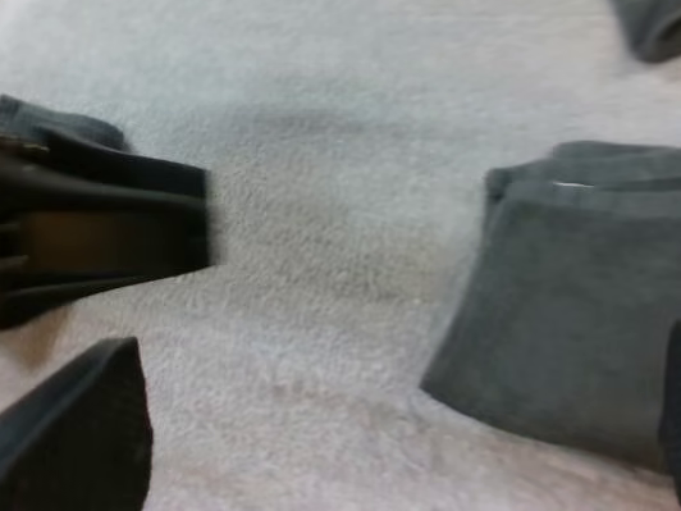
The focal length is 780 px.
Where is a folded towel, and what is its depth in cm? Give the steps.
Pixel: (603, 282)
Edge pixels: (566, 446), (647, 147)
Apparent size = √((647 - 566)² + (446 - 147)²) = 310 px
True size ≈ 15.7 cm
Distance from the camera = focal length · true size / apparent size = 780 · 15.7 / 310 = 39.5 cm
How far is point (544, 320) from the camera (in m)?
0.393
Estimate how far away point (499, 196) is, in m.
0.429
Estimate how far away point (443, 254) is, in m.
0.430
